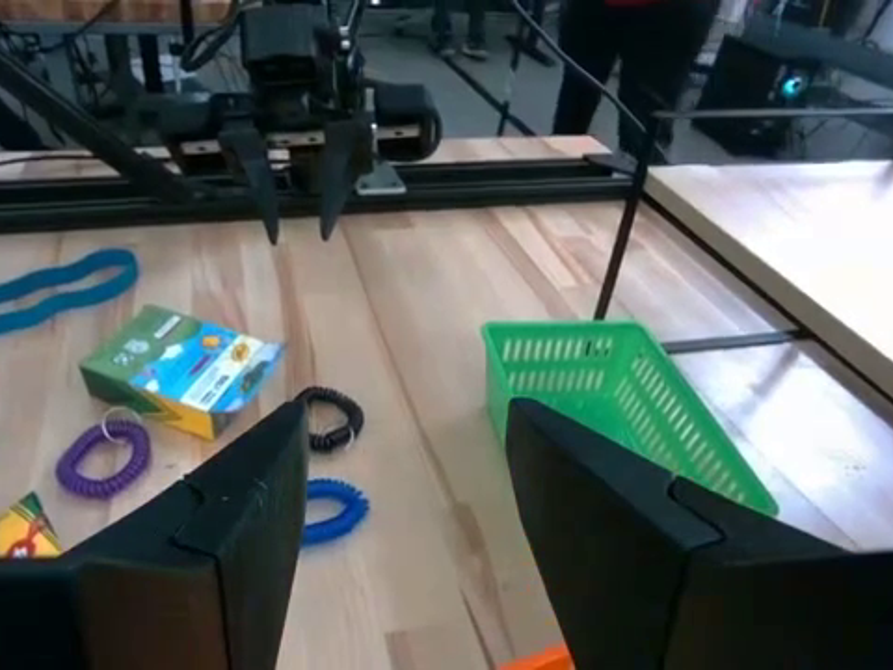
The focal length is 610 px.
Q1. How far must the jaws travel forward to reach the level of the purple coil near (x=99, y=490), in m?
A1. Around 0.185 m forward.

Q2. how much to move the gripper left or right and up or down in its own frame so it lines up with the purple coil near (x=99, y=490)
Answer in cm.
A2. It's 15.8 cm to the left and 14.3 cm down in the gripper's frame.

